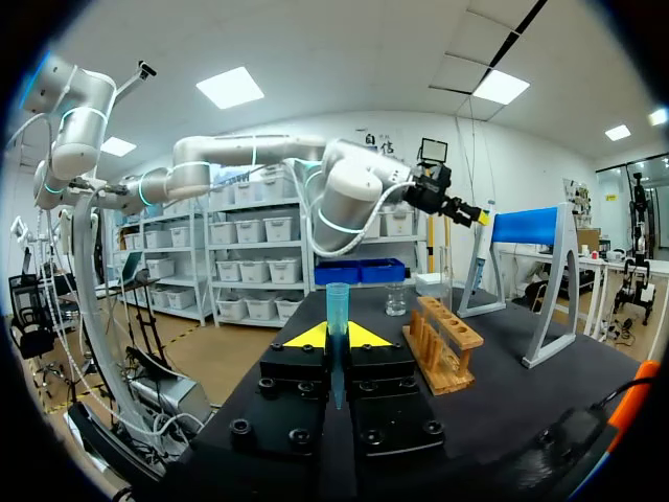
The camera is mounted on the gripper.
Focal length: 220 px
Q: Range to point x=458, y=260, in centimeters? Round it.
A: 249
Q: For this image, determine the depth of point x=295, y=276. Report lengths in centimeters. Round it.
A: 214
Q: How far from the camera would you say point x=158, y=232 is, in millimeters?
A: 2278
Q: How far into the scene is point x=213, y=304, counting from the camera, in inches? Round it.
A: 87
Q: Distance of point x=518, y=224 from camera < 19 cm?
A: No
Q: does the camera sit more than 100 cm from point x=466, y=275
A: Yes
